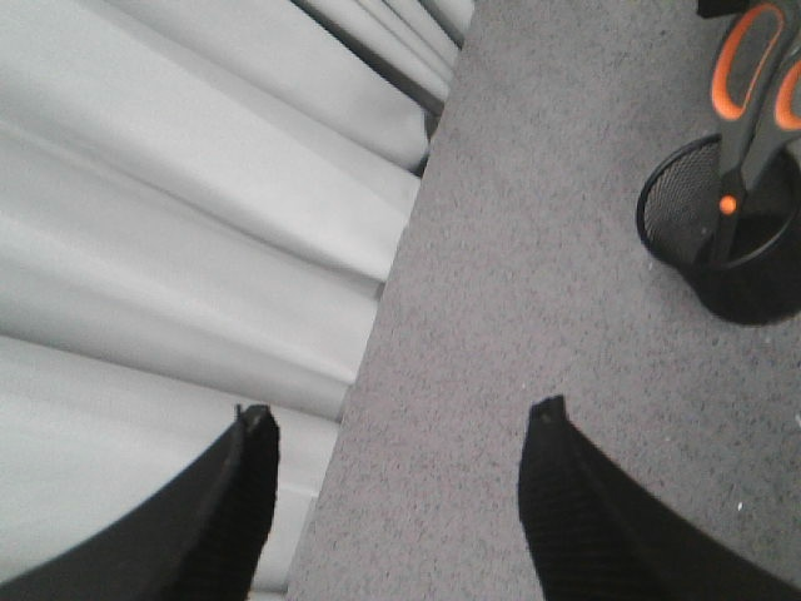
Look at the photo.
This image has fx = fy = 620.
### Scanning the gripper left-to-right across the camera view, does it line up with the orange pivot stud at (727, 203) after or before crossing where it is now?
after

### Would a sideways shift to the camera's left take the gripper away from or toward the orange pivot stud at (727, 203)?
away from

